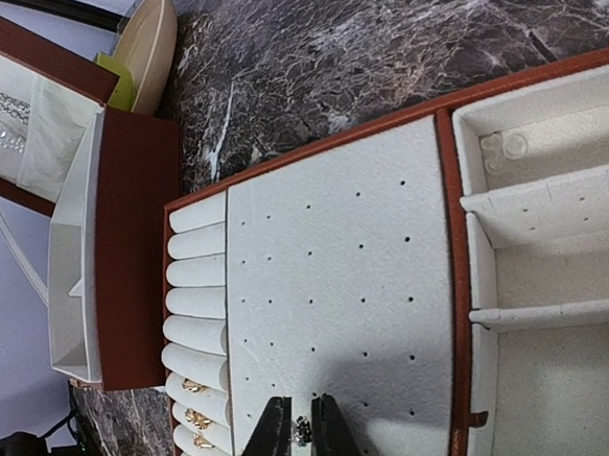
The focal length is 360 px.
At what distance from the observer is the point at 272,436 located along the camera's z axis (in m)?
0.071

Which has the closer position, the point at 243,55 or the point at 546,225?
the point at 546,225

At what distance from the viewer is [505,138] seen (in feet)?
0.272

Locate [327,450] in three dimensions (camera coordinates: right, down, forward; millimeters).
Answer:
(5, 47, 66)

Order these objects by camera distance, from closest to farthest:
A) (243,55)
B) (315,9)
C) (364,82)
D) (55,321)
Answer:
(364,82), (315,9), (243,55), (55,321)

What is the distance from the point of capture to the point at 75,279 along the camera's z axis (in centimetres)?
33.5

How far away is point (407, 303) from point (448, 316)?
0.011m

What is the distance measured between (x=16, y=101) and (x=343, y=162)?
0.893ft

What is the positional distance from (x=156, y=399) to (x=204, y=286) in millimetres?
147

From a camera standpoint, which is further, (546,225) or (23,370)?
(23,370)

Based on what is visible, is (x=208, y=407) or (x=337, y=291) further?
(x=208, y=407)

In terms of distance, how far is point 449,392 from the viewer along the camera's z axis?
7.2cm

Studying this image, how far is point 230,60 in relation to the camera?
202 millimetres

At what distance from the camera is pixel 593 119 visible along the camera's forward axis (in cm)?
6.6

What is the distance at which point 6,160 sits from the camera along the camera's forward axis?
0.268 m

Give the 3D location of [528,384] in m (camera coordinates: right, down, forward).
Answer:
(0.055, 0.038, 0.070)

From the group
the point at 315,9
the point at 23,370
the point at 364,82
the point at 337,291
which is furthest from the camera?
the point at 23,370

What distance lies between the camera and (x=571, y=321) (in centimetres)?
6.2

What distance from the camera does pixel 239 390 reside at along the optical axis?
0.125m

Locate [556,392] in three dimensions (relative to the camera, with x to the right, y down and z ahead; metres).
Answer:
(0.060, 0.039, 0.065)

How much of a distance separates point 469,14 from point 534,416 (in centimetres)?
12.3

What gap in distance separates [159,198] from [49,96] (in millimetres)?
125

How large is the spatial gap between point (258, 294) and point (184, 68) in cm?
21.4
